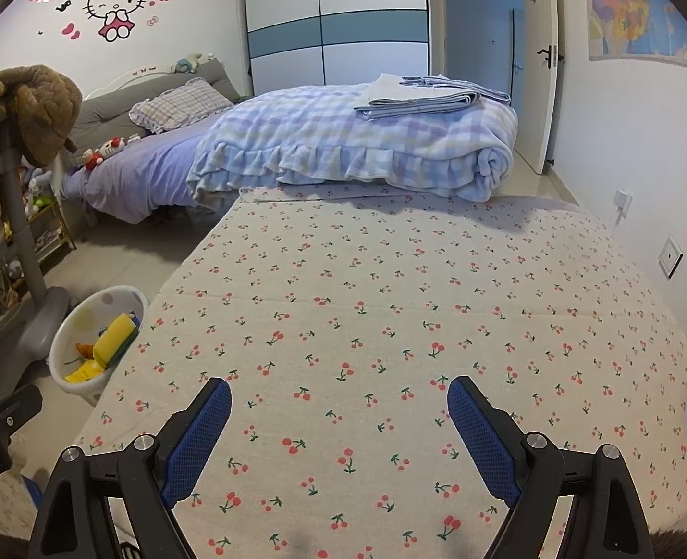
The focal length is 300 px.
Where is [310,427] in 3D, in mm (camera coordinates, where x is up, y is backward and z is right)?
(-112, -203, -25)

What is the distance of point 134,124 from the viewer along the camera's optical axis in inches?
49.53

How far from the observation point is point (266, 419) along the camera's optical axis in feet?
0.684

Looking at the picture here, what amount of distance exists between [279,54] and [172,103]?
1.312 meters

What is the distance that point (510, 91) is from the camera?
2.836 metres

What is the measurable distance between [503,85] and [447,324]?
4.129m

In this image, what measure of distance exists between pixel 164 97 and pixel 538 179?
2.510 m

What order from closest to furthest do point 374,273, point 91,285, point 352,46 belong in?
point 374,273
point 91,285
point 352,46

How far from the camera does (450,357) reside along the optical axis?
0.821ft

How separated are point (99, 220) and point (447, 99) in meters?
2.022

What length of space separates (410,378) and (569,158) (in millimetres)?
1985

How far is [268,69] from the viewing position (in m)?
2.226

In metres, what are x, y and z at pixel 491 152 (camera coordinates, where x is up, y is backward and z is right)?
(0.196, -0.379, 0.223)

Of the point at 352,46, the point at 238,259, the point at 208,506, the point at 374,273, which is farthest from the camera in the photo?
the point at 352,46

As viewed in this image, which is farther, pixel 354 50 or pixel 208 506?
pixel 354 50

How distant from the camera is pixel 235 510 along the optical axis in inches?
5.85

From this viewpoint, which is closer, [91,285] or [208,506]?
[208,506]

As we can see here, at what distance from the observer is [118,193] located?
91.7 cm

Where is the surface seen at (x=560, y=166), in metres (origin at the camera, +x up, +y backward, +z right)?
(0.787, -1.491, 1.448)

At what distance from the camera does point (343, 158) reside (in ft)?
1.545

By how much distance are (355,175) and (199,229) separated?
0.855m

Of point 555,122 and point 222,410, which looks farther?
point 555,122

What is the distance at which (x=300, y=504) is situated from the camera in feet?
0.510
